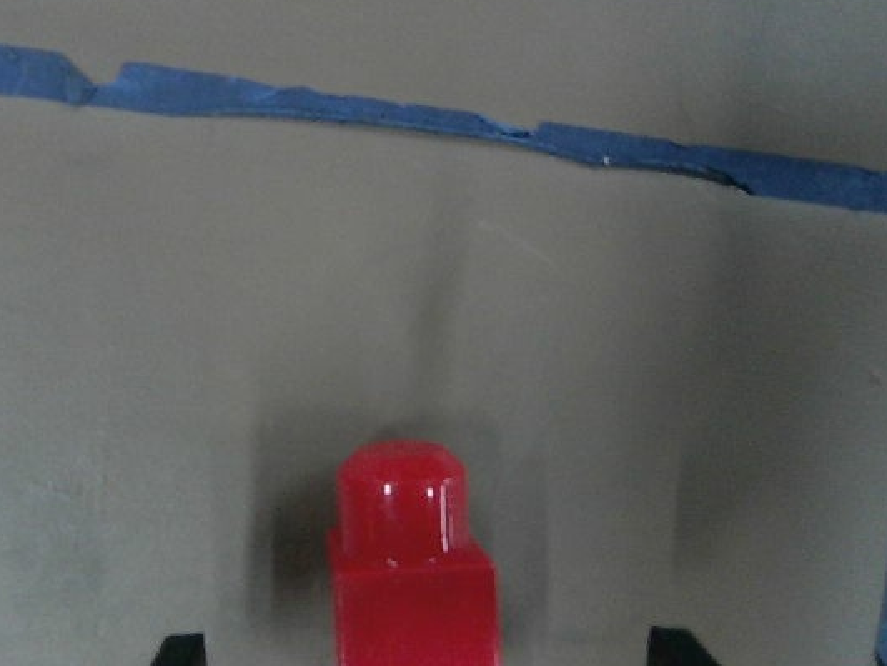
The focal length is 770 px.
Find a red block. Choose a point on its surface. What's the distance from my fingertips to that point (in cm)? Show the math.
Where the fingertips would meet: at (423, 653), depth: about 16.0 cm
Red block: at (413, 575), depth: about 14.6 cm
Ahead = object depth - fingertip depth = 14.6 - 16.0 = -1.4 cm
Right of the fingertips: about -0.3 cm
Down from the fingertips: about -2.0 cm
Total distance = sqrt(ahead^2 + right^2 + down^2) = sqrt((-1.4)^2 + (-0.3)^2 + (-2.0)^2) = 2.5 cm
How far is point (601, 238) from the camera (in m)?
0.18
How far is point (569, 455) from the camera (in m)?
0.18
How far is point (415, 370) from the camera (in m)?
0.17
